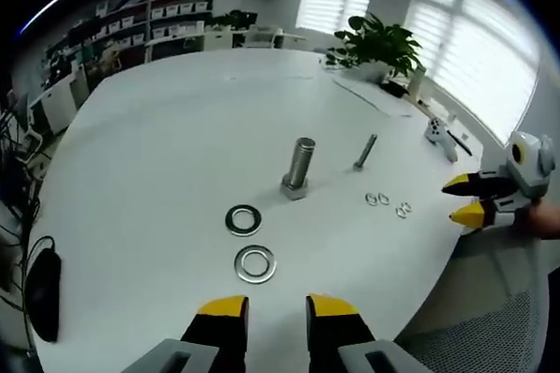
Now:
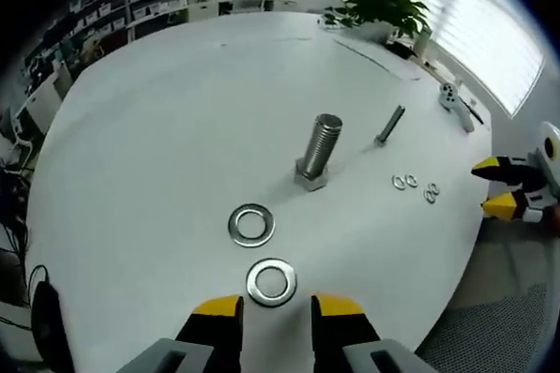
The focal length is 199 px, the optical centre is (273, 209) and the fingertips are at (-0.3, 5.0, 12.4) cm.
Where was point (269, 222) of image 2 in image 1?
[258, 219]
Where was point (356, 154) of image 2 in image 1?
[337, 173]
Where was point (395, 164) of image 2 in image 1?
[370, 184]
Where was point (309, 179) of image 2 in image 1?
[291, 189]
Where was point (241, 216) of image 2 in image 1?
[235, 213]
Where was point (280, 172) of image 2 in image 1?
[269, 185]
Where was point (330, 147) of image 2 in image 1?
[307, 163]
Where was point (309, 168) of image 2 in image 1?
[292, 181]
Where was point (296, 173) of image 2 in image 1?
[282, 185]
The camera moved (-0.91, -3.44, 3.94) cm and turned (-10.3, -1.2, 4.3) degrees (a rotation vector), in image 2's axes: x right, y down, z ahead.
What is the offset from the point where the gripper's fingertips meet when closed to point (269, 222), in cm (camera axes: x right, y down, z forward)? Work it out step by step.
Same point in image 1: (258, 219)
Lens distortion: small
Corrected for the turn = (258, 219) rotated by (10.3, 1.2, -4.3) degrees = (262, 184)
Parallax in y = 184 - 222 = -38 px
Pixels from centre = 184 - 209 = -25 px
Depth = (focal length * move down - pixels from centre * move ahead) / parallax = (199 * (-3.44) - (-25) * 3.94) / (-38) = (-684.56 - (-98.5)) / (-38) = -586.06 / (-38) = 15.4 cm
Right of the camera = (x - centre x) * depth / focal length = (269 - 273) * 15.4 / 199 = -0.3 cm
Down from the camera = (y - centre y) * depth / focal length = (222 - 209) * 15.4 / 199 = 1.0 cm
Offset = (right, down, depth) - fingertips = (-0.3, 1.0, 15.4) - (-0.3, 5.0, 12.4) = (0.0, -4.0, 3.0) cm
If I closed now, would that point be between the fingertips? no
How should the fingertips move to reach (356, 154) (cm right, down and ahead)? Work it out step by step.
Same point in image 1: (337, 173)
Lens distortion: too large to triangulate
Estimated depth ≈ 20.0 cm
Right of the camera ≈ 9.2 cm
Down from the camera ≈ -6.1 cm
Offset = (right, down, depth) - fingertips = (9.2, -6.1, 20.0) - (-0.3, 5.0, 12.4) = (9.5, -11.1, 7.6) cm
If I closed now, would that point be between the fingertips? no
